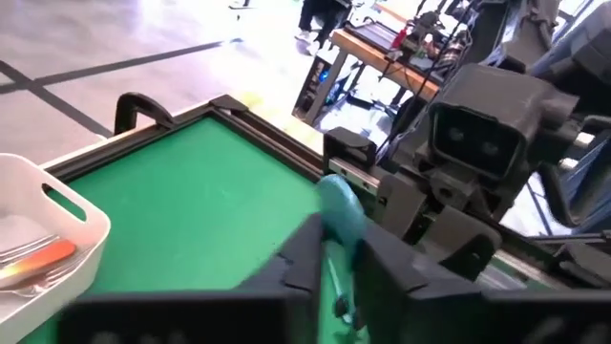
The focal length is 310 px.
Determine the additional camera distance of the point at <235, 82> over the point at <192, 146>. Report lengths in cm. Just the number. -> 207
The point at <372, 201> is how far from the point at <192, 146>? Report lengths in cm. Just the number. -> 40
Assess if the point at <530, 134> is at a larger distance from the camera than the point at <372, 201>. Yes or no? -> No
How far away does the point at <372, 88> sit from the point where this was shot? Report lengths in cm. Just the number. -> 295
Checking: how far is the point at <409, 172> from my camera right now? Report lengths in cm. Just the number. -> 19
